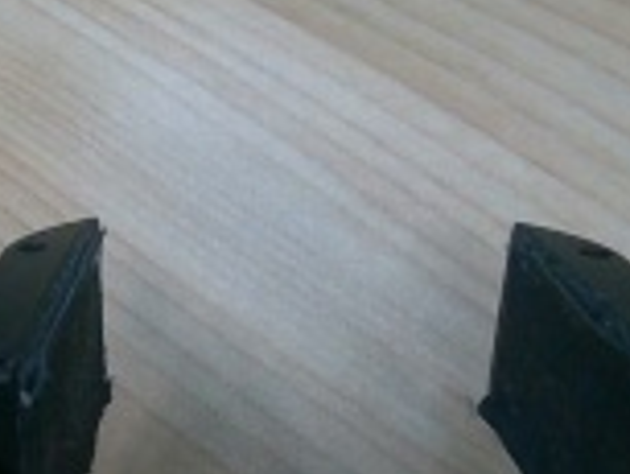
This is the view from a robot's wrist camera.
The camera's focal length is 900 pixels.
Measure pixel (113, 150) to pixel (117, 175), straight line. Answer in cm. Tell me briefly. -> That's roughly 0.5 cm.
Pixel (364, 397) is how far from the camera (cm)? Tell me briefly. -> Close to 12.0 cm.
Distance of pixel (113, 150) from the lens (cm)? Tell me briefly. -> Close to 13.8 cm.
Work out whether pixel (339, 30) or pixel (619, 381) is the more distant one. Tell me briefly. -> The more distant is pixel (339, 30).
